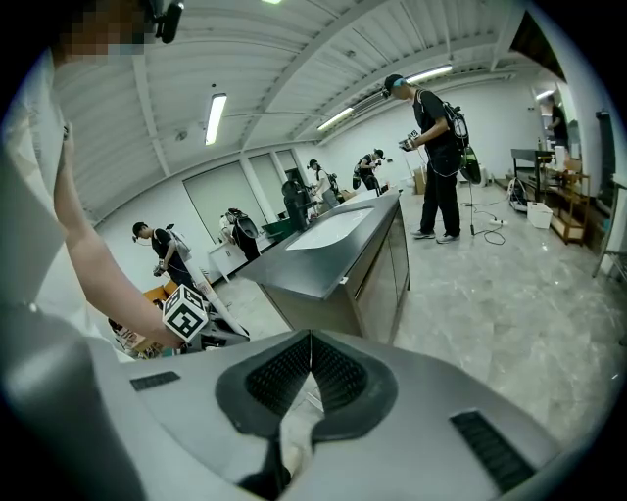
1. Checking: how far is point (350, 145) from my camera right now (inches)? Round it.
156in
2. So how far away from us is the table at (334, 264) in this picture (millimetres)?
335mm
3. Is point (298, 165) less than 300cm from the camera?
no
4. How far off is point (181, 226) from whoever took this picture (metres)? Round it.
2.50m
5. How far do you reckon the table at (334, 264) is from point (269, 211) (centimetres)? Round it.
384cm
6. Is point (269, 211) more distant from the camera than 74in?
yes
